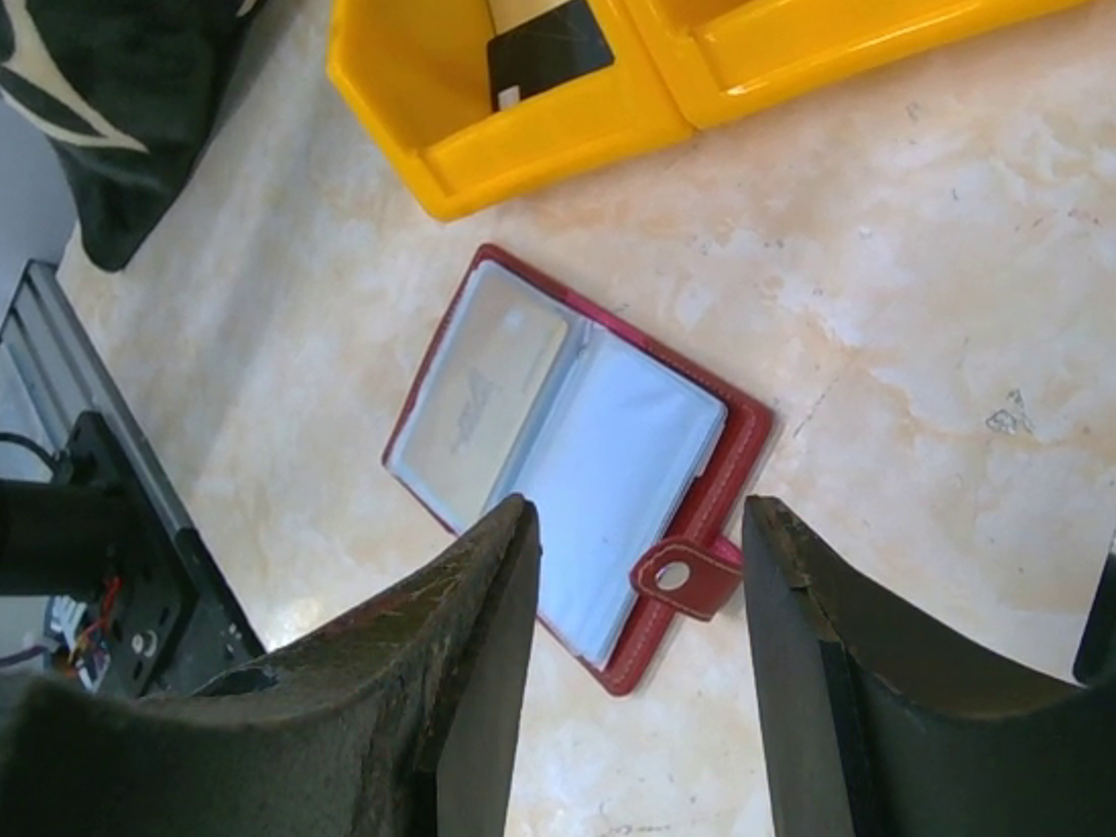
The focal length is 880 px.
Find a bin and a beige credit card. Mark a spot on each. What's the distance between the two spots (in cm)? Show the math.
Bin: at (472, 155), depth ~ 30.9 cm
Beige credit card: at (507, 332), depth ~ 33.0 cm
Gap in the image plane ~ 6.1 cm
Depth gap = 33.0 - 30.9 = 2.1 cm
Straight-line distance = sqrt(gap in the image plane**2 + depth gap**2) = sqrt(6.1**2 + 2.1**2) = 6.5 cm
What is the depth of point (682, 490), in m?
0.27
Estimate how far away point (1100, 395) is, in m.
0.21
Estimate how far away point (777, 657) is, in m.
0.11
